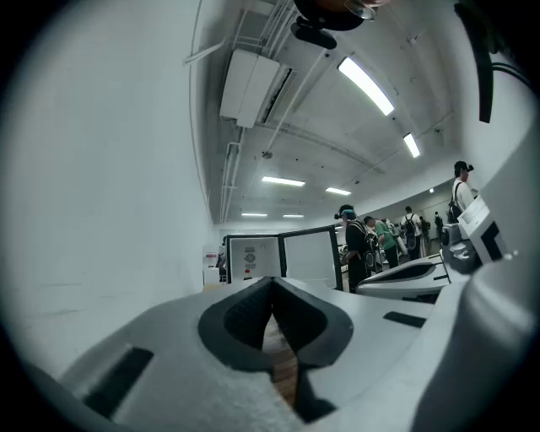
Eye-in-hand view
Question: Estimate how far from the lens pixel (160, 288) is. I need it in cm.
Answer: Approximately 48.8 centimetres.

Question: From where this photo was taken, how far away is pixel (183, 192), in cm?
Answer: About 97.9 centimetres.

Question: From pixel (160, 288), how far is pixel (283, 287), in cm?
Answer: Best guess: 77.3 centimetres.

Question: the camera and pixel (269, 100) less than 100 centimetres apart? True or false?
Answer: false

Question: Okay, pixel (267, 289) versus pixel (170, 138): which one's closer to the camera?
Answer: Pixel (267, 289) is nearer.

